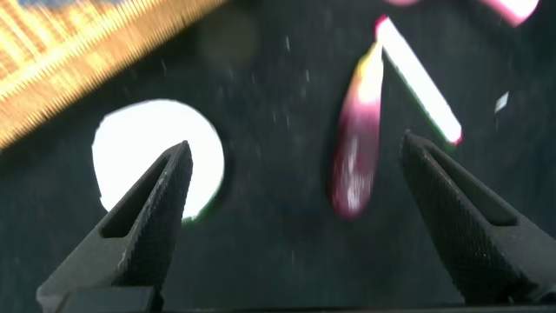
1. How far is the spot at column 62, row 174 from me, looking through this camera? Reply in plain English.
It's about 242 millimeters away.
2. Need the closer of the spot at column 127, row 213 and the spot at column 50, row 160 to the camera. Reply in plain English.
The spot at column 127, row 213 is in front.
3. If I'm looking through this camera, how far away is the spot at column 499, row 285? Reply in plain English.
Roughly 66 millimeters from the viewpoint.
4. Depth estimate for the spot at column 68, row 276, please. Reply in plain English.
Looks like 65 millimeters.
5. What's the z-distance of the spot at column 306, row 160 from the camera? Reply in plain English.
I'd estimate 280 millimeters.
